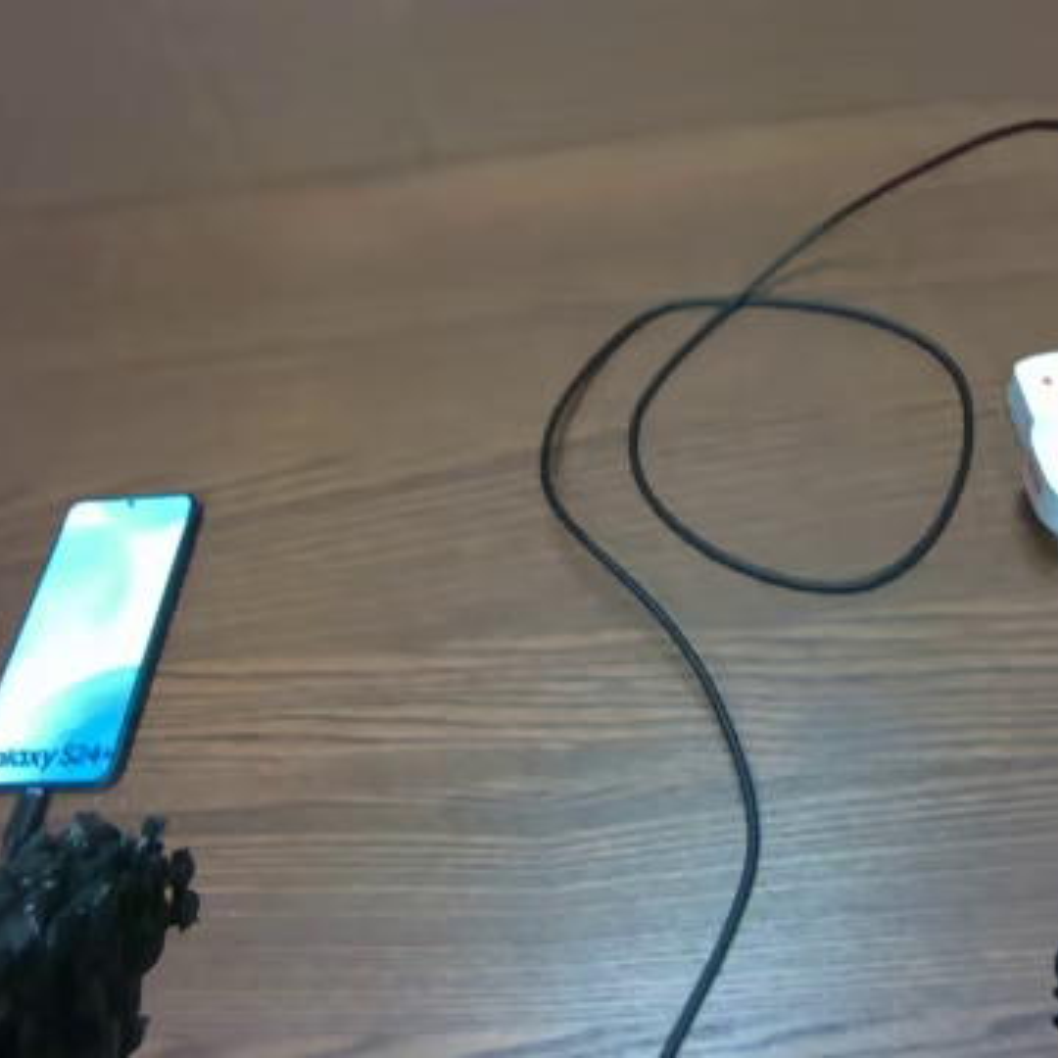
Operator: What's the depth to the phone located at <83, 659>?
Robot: 18.1 in
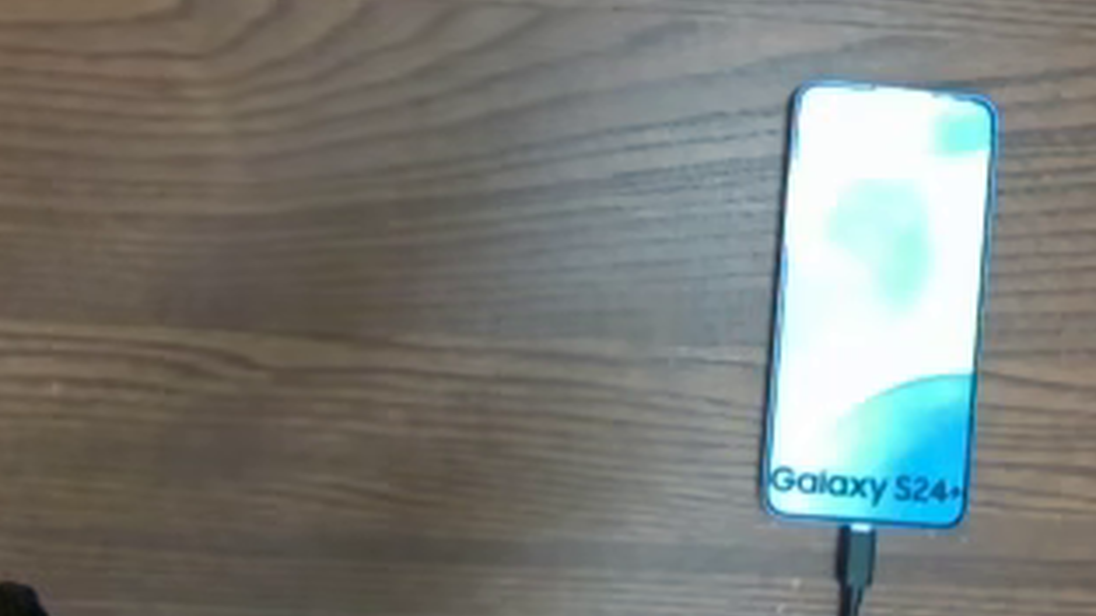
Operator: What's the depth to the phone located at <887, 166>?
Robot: 16.3 in
